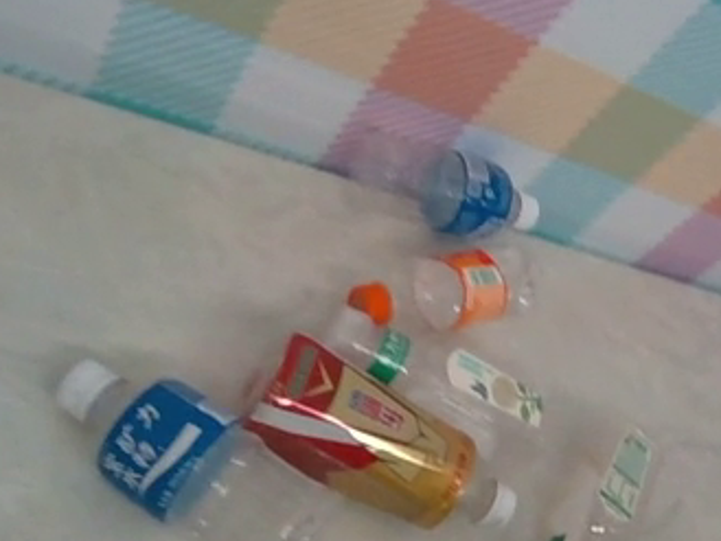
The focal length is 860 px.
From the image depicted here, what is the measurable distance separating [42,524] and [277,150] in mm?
348

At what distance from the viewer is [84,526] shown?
45.8 cm

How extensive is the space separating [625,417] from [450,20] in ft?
1.154

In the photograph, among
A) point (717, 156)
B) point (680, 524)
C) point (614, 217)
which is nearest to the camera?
point (680, 524)

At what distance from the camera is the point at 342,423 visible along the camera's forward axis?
49.0 centimetres

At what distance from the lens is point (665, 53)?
637 millimetres

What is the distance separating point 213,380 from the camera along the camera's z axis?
0.542 meters

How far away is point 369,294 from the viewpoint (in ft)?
1.934

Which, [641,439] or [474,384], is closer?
[474,384]

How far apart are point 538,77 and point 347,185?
169 mm

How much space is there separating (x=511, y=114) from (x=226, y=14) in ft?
0.747

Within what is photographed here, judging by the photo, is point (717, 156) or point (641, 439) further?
point (717, 156)

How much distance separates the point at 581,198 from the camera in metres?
0.766

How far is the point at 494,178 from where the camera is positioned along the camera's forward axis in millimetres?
683

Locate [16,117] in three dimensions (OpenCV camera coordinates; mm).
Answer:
(-216, -96, 583)

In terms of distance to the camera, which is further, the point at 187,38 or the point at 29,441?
the point at 187,38

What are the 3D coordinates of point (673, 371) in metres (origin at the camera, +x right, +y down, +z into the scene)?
(0.291, 0.093, 0.768)

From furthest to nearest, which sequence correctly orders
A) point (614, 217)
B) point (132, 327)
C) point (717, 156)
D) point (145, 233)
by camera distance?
point (614, 217)
point (717, 156)
point (145, 233)
point (132, 327)

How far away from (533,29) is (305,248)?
0.740 ft

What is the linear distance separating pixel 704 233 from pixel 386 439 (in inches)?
18.86

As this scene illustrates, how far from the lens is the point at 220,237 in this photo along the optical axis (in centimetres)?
60.5

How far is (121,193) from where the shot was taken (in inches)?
23.14

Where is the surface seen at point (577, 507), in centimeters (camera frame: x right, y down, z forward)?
(16.3, 17.8, 62.3)
